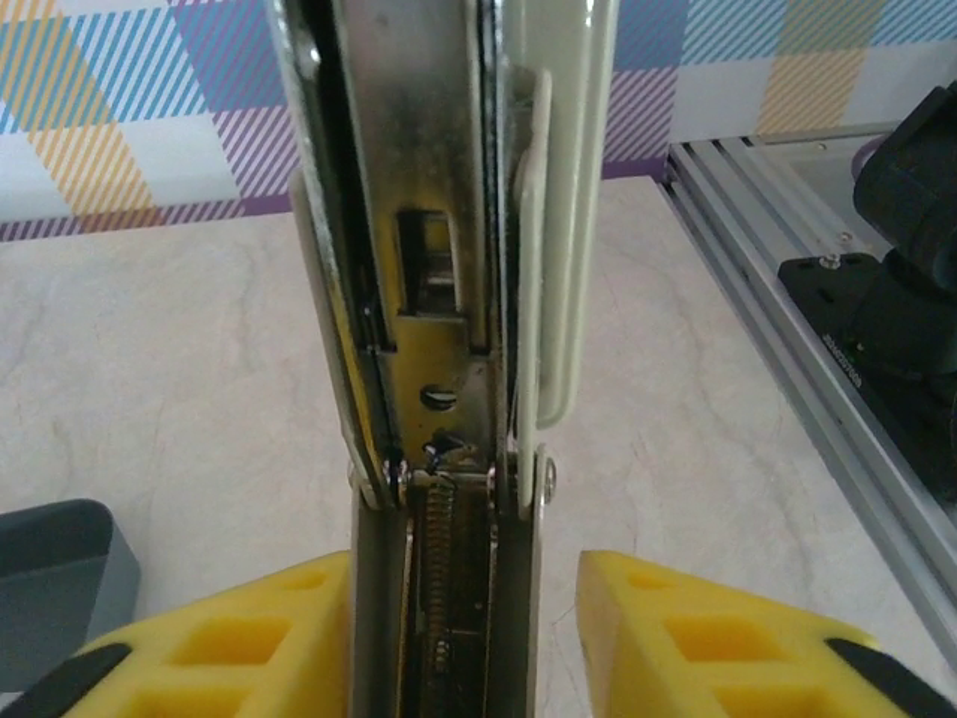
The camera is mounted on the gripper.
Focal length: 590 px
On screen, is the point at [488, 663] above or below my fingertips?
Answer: below
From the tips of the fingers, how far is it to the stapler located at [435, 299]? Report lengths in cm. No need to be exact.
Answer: roughly 5cm
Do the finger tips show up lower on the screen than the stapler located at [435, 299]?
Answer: yes
